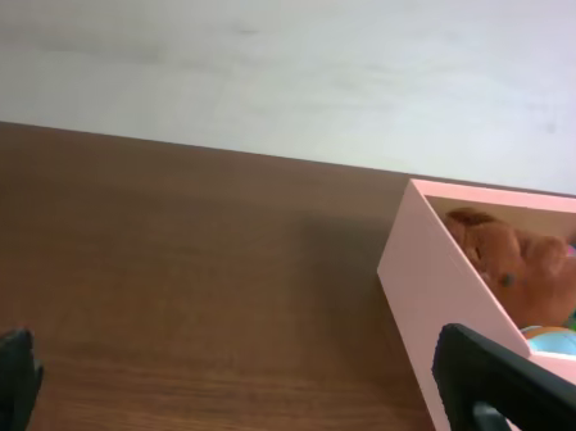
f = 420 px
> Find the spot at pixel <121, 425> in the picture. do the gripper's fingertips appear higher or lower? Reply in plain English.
The gripper's fingertips are higher in the picture.
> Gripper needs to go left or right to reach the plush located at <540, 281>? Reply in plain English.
For the plush located at <540, 281>, it's right.
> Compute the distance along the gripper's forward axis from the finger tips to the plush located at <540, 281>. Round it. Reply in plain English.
I'd say 17 centimeters.
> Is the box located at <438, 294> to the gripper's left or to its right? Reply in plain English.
Right for the box located at <438, 294>.
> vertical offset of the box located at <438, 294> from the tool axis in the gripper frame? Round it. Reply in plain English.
You'd move 11 centimeters down.
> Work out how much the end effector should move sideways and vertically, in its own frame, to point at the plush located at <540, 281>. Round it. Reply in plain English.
You'd move 22 centimeters right and 11 centimeters down.
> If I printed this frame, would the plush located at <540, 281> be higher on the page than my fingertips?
Yes.
